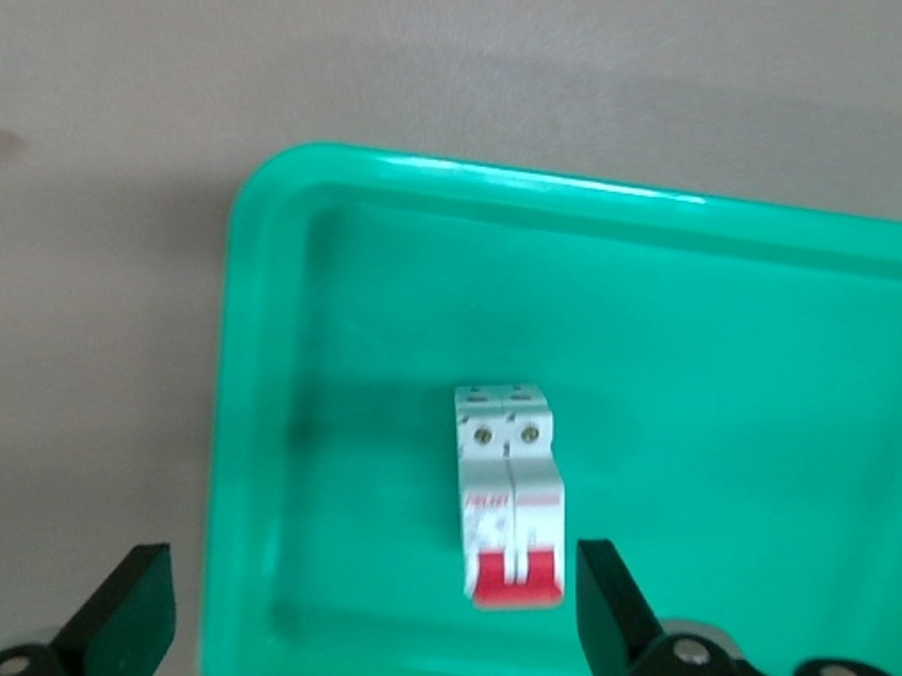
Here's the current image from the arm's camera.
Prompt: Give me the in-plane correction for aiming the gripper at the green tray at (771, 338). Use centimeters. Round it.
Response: right: 16; up: 3

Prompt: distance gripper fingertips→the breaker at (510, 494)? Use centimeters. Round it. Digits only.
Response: 9

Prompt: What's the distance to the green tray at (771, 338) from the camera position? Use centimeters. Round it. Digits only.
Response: 29

